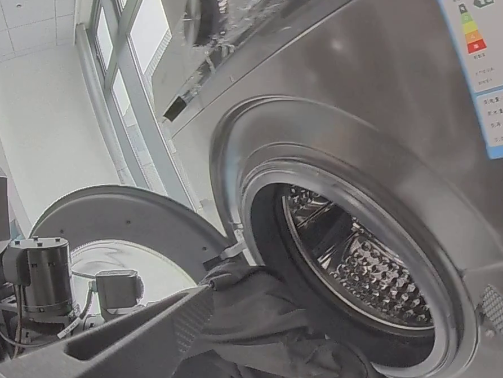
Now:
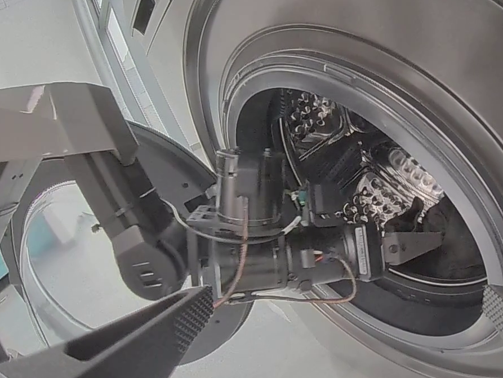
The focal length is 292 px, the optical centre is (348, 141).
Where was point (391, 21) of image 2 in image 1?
[352, 152]
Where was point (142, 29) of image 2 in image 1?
[170, 118]
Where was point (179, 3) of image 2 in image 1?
[208, 115]
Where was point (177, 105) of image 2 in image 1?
[196, 183]
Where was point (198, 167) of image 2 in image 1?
[213, 232]
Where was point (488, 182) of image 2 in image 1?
[420, 248]
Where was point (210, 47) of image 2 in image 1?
[230, 146]
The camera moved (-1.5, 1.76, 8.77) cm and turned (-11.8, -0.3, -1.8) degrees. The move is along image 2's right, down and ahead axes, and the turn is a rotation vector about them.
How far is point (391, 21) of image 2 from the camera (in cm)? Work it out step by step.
Match in image 1: (352, 152)
Lens distortion: too large to triangulate
Estimated depth ≈ 12.3 cm
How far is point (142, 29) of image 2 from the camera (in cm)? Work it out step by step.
Match in image 1: (170, 118)
Lens distortion: too large to triangulate
Estimated depth ≈ 32.9 cm
